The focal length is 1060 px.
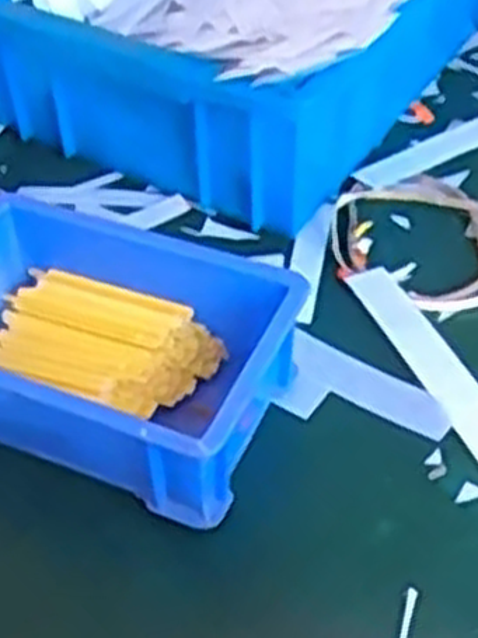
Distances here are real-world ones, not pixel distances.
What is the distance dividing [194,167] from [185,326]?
108 mm

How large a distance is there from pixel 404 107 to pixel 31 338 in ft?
0.82

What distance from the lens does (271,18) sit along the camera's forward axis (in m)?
0.49

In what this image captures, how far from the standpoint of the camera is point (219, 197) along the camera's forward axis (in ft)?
1.70

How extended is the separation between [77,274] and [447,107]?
0.766 ft

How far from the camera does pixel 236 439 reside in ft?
1.38

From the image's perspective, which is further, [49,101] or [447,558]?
[49,101]

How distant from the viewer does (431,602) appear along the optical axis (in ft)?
1.24

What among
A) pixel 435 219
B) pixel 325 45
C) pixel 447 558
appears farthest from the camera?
pixel 435 219

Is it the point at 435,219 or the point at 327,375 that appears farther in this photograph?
the point at 435,219

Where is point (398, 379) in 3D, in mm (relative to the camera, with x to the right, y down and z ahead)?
(66, 25, 445)

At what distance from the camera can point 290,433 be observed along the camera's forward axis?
432mm

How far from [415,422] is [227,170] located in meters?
0.15

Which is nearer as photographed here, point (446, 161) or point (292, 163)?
point (292, 163)

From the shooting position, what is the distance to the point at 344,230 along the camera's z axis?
0.51 meters

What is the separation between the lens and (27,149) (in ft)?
1.87

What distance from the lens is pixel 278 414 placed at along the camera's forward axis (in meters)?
0.43

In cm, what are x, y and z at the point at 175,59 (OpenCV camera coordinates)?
(-2.8, -11.4, 47.1)

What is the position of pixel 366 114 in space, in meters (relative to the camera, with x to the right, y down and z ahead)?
(0.061, -0.098, 0.519)

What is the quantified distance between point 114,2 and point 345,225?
0.19 metres

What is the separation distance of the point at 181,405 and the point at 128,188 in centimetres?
15.6

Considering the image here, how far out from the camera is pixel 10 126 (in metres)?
0.57

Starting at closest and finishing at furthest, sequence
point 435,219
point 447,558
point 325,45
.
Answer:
point 447,558 < point 325,45 < point 435,219
